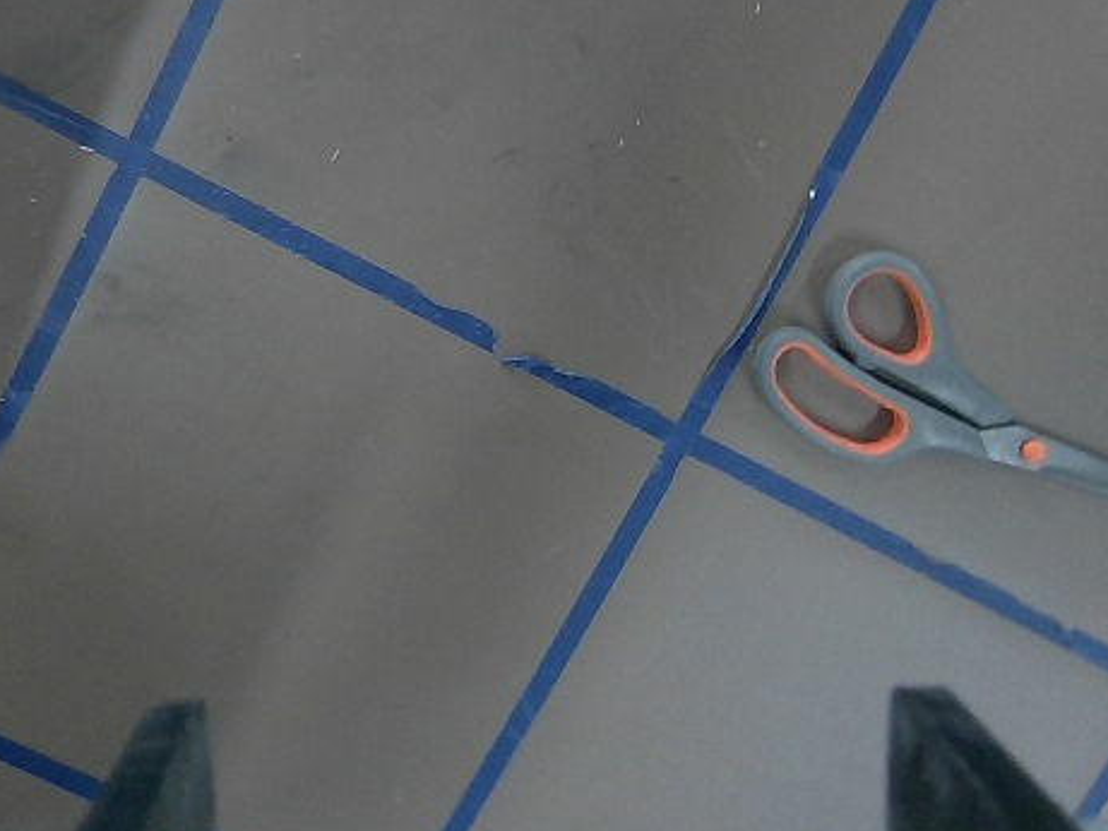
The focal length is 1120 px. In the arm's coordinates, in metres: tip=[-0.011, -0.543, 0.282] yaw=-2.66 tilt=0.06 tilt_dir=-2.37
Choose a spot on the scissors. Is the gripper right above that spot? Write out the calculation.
Scissors: at (931, 402)
Where the gripper would land: (455, 408)
Offset right in the image ≈ 0.188 m
Offset up in the image ≈ -0.003 m
Image right, in the arm's axes = (cos(yaw), sin(yaw)) = (cos(-2.66), sin(-2.66)) = (-0.886, -0.463)
Image up, in the arm's axes = (-sin(yaw), cos(yaw)) = (0.463, -0.886)
Move = offset right * image right + offset up * image up = 0.188 * (-0.886, -0.463) + (-0.003) * (0.463, -0.886) = (-0.168, -0.084) m
Goal = tip + move = (-0.011, -0.543) + (-0.168, -0.084) = (-0.179, -0.627) m
Length of the move = sqrt((-0.168)^2 + (-0.084)^2) = 0.188 m
Lined up (within 0.02 m)? 0.188 >= 0.02, so no
